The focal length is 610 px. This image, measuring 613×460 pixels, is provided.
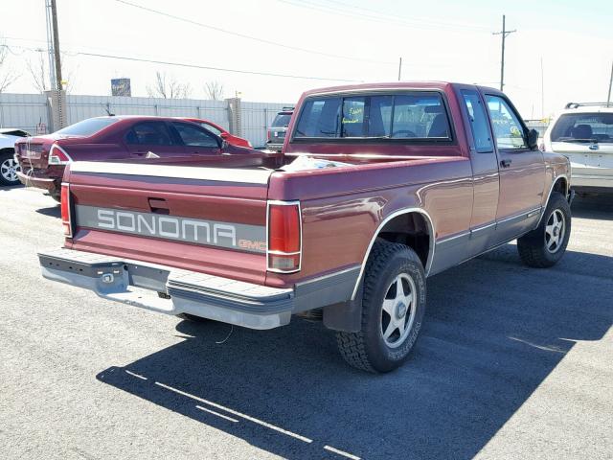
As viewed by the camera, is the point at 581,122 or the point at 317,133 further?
the point at 581,122

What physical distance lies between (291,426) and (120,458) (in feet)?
3.01

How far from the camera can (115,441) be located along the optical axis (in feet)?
10.6

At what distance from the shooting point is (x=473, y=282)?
251 inches

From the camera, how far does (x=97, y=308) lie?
18.0 ft

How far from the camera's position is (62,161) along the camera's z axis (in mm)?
9461

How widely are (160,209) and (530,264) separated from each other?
15.6ft

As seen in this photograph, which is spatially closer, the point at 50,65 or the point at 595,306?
the point at 595,306

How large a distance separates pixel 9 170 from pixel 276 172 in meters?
13.2

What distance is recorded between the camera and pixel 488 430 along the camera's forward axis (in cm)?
337

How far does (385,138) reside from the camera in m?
5.38

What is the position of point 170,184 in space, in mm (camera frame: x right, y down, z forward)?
(-807, -271, 3639)

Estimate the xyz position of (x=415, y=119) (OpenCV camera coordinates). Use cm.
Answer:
(94, -96, 528)

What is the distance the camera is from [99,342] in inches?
183

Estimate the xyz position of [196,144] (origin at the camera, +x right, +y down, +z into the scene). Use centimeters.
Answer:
(-189, -148, 1055)

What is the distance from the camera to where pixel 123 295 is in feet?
12.4

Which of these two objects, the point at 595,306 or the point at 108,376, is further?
the point at 595,306

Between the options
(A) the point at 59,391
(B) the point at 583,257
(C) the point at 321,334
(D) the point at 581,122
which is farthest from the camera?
(D) the point at 581,122

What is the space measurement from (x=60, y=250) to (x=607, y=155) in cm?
858

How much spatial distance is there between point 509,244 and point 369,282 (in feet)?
16.4

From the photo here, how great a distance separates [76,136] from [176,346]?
648cm

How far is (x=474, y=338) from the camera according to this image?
475 cm

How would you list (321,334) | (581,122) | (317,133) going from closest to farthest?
1. (321,334)
2. (317,133)
3. (581,122)
